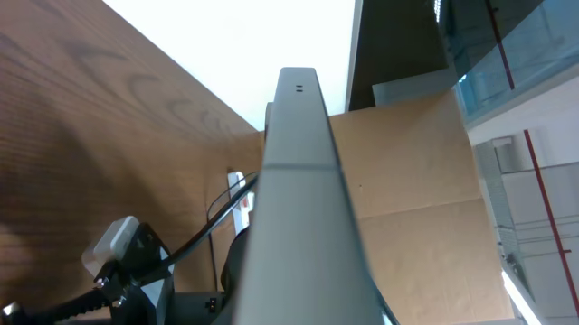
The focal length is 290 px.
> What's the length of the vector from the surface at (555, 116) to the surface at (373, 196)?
Around 2.723 metres.
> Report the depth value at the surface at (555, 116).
It's roughly 2.692 metres from the lens.
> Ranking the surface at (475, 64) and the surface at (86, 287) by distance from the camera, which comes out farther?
The surface at (475, 64), I'd say.
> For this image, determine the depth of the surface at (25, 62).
Somewhere near 0.269 metres.
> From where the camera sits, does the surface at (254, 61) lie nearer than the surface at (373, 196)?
yes
